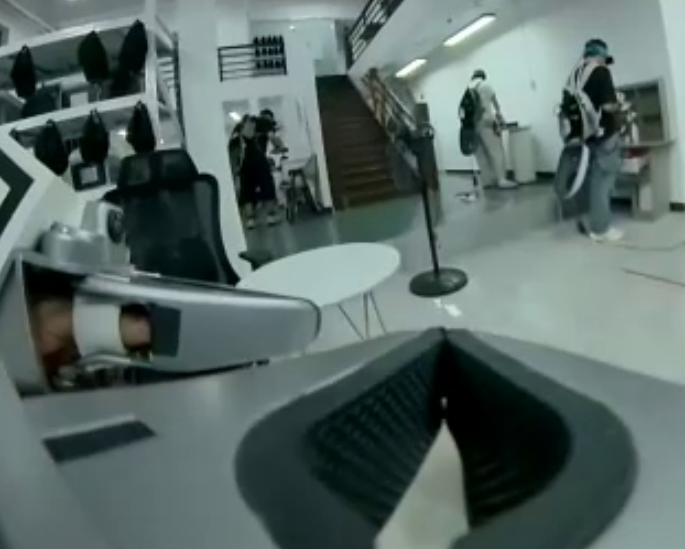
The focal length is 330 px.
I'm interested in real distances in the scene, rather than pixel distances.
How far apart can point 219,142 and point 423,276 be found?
165.4cm

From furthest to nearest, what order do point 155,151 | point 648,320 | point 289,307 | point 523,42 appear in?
point 523,42 → point 155,151 → point 648,320 → point 289,307

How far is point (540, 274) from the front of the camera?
1944 millimetres

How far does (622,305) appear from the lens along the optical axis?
4.429 feet

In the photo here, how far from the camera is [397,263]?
3.098 ft

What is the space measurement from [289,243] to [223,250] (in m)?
1.420

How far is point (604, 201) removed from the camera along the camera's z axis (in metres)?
2.005

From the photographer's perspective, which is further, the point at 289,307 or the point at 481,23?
the point at 481,23

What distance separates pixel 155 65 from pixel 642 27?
12.303 ft

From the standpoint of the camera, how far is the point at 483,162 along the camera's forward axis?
3.670 m

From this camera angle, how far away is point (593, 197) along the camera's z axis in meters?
2.038

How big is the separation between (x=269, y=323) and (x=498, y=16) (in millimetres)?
5008

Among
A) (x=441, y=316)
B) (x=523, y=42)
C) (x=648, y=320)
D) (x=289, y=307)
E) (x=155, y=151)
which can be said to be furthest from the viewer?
(x=523, y=42)

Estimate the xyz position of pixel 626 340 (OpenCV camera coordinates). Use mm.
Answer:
(1179, 382, 1149)

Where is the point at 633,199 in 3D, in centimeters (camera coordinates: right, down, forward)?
(251.9, -50.8, 214.5)

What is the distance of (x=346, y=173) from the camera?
4414 mm

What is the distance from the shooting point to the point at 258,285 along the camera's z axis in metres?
1.016

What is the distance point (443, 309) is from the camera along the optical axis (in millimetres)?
1924

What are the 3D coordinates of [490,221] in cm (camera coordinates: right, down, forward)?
(124.5, -41.1, 264.0)

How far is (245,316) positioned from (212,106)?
2311mm

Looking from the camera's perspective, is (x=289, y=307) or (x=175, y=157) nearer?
(x=289, y=307)

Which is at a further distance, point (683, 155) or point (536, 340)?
point (683, 155)

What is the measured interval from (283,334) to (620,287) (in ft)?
6.638
